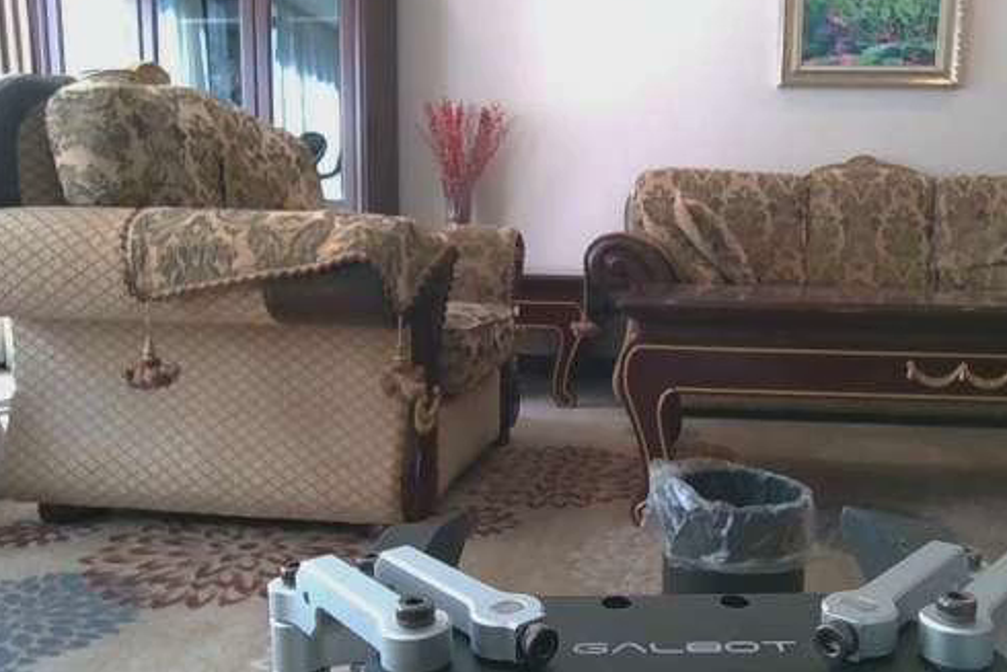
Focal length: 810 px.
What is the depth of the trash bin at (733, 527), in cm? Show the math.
Physical size ≈ 21.1 cm
Edge pixels: (658, 527), (812, 527)
Size in the image = 812 - 658 = 154 px
Distance from the camera = focal length · physical size / size in the image = 810 · 21.1 / 154 = 111.0 cm
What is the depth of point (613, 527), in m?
1.735
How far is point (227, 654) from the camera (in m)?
1.179
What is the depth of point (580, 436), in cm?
249.2
